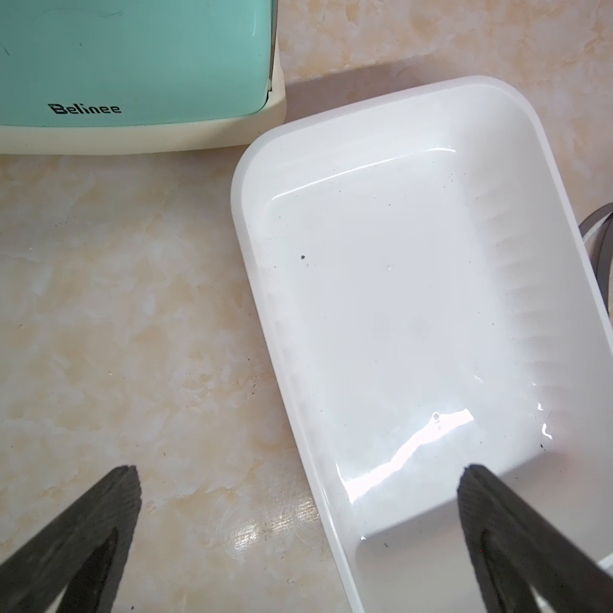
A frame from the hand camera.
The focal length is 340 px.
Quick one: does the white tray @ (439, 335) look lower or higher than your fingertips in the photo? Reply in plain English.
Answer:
The white tray @ (439, 335) is higher in the photo.
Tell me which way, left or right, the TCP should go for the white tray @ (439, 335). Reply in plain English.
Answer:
For the white tray, it's right.
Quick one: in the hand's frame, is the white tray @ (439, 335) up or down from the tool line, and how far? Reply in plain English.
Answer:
The gripper should go 8.5 centimetres down.
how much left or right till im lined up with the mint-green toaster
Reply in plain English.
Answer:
Roughly 16.6 centimetres left.
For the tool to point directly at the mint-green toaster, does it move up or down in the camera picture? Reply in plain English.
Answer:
Go up.
